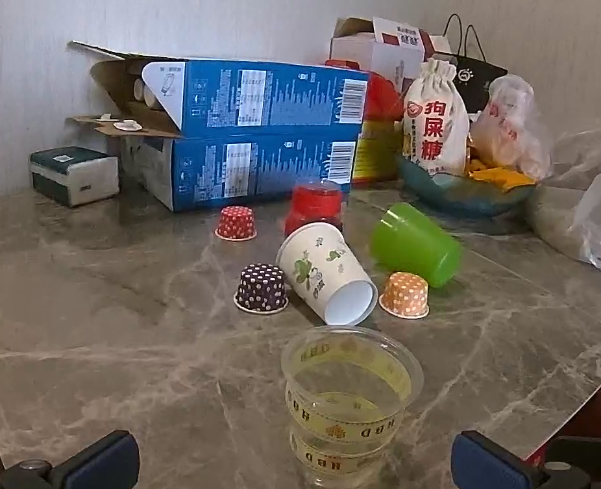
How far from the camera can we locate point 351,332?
0.928 ft

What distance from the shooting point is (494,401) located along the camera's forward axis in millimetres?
344

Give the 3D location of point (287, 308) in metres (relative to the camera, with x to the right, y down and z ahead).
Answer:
(-0.012, 0.059, 0.440)

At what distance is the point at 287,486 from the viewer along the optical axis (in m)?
0.25

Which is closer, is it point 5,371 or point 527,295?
point 5,371

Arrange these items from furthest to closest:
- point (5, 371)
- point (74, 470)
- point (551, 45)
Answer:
point (551, 45), point (5, 371), point (74, 470)

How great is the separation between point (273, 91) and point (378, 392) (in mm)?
491

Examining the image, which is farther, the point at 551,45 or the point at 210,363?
the point at 551,45

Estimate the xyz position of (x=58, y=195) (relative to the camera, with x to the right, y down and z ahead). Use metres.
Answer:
(-0.355, -0.084, 0.654)

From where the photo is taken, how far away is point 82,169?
0.64 m

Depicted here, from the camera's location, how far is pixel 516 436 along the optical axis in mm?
308

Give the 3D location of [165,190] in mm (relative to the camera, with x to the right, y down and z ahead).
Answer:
(-186, -78, 652)

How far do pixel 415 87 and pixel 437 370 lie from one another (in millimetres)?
523

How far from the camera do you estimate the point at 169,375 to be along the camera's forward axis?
336 millimetres

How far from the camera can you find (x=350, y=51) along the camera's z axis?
0.97 metres

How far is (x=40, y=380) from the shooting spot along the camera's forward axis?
311 millimetres

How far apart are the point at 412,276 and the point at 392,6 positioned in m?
0.87

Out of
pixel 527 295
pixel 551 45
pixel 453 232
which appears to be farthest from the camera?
pixel 551 45

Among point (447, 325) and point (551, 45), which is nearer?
point (447, 325)

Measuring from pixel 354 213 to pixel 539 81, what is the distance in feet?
2.30

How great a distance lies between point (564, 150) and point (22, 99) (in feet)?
3.00

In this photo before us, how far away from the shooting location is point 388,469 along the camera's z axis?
0.27 meters

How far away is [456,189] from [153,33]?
573 millimetres
